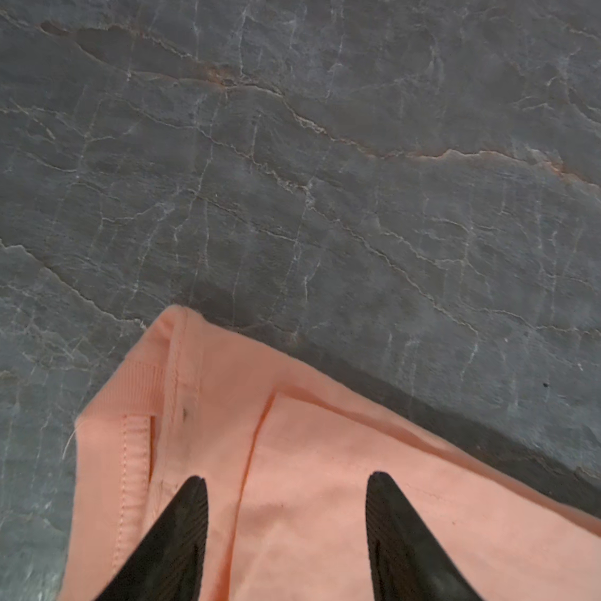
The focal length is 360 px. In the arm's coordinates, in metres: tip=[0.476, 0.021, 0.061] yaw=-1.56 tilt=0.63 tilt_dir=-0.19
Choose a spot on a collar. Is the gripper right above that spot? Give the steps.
Collar: at (132, 392)
Spot straight below the gripper: (270, 466)
Gap right in the image: about -0.049 m
Gap up in the image: about 0.025 m
Image right, in the arm's axes = (cos(yaw), sin(yaw)) = (cos(-1.56), sin(-1.56)) = (0.011, -1.000)
Image up, in the arm's axes = (-sin(yaw), cos(yaw)) = (1.000, 0.011)
Move = gap right * image right + gap up * image up = -0.049 * (0.011, -1.000) + 0.025 * (1.000, 0.011) = (0.024, 0.049) m
Goal = tip + move = (0.476, 0.021) + (0.024, 0.049) = (0.500, 0.070) m
Length of the move = sqrt(0.024^2 + 0.049^2) = 0.055 m
Lined up (within 0.02 m)? 0.055 >= 0.02, so no
